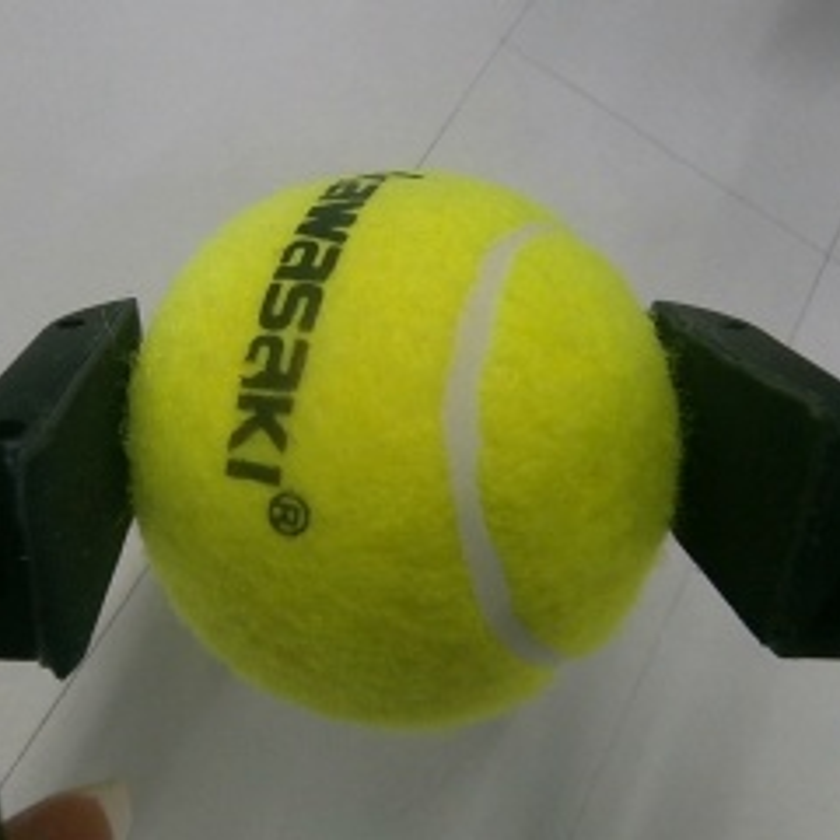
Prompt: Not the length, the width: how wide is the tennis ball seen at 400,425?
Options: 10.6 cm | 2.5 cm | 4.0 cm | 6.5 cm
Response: 6.5 cm

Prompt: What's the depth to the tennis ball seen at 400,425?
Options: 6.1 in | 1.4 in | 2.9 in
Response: 2.9 in

